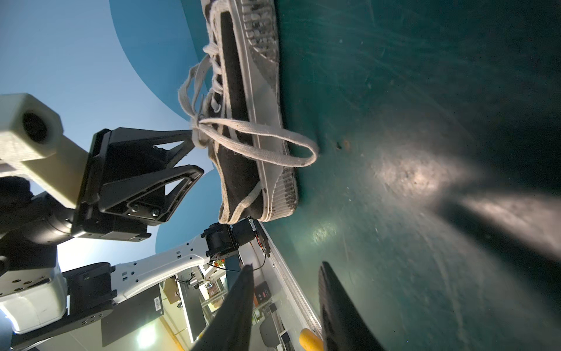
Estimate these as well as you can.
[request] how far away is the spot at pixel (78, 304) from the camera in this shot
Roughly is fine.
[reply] It's about 15 in away.
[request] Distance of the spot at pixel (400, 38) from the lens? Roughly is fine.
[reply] It's roughly 3 in from the lens.
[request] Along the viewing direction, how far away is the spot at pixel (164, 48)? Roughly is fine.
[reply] Depth: 25 in.
